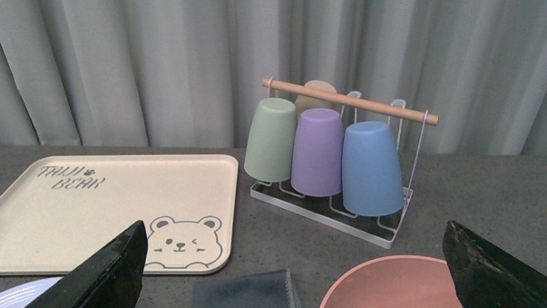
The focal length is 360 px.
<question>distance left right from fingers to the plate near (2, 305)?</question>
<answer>Left: 28.6 centimetres</answer>
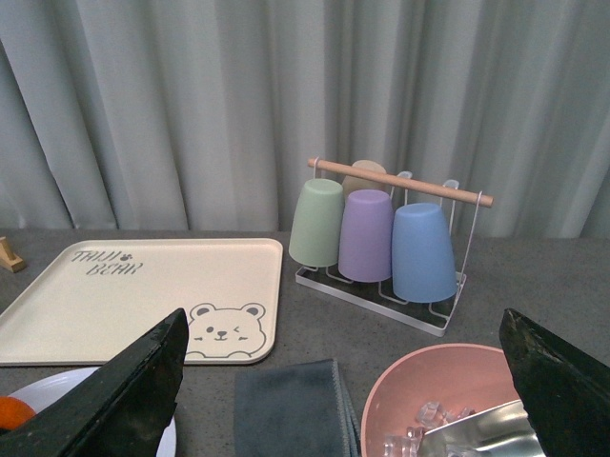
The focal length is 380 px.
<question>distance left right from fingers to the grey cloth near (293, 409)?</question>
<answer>Left: 2.2 centimetres</answer>
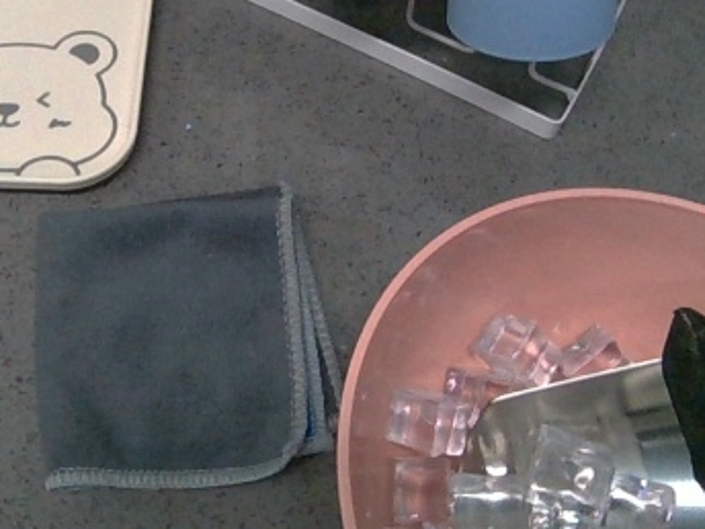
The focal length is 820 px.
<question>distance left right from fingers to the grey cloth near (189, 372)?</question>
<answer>Left: 3.1 centimetres</answer>
